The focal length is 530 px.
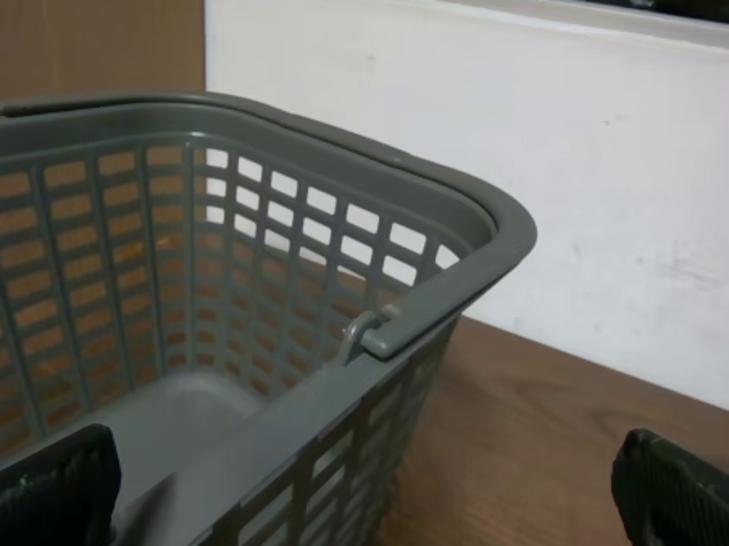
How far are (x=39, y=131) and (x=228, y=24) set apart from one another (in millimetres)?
430

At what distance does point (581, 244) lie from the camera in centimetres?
59.7

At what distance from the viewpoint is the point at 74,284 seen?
0.360 m

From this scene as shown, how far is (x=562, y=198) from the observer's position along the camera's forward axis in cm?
58.7

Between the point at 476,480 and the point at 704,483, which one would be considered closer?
the point at 704,483

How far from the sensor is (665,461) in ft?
0.268

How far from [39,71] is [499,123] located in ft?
1.562

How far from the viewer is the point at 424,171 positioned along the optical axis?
0.306 metres

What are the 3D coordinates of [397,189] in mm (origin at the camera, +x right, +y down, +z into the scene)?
(20, -50, 312)

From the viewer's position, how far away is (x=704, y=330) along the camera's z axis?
577 mm

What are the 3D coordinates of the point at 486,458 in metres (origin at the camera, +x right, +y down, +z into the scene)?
(0.114, 0.173, 0.489)

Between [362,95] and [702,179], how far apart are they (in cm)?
38.2

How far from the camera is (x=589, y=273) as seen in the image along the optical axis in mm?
605

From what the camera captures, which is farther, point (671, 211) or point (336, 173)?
point (671, 211)

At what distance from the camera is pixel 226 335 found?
44.7 cm

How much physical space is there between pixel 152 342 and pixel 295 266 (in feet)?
0.503

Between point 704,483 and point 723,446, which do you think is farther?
point 723,446

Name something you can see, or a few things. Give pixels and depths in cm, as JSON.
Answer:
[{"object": "grey basket", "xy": [463, 224], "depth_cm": 28.5}]
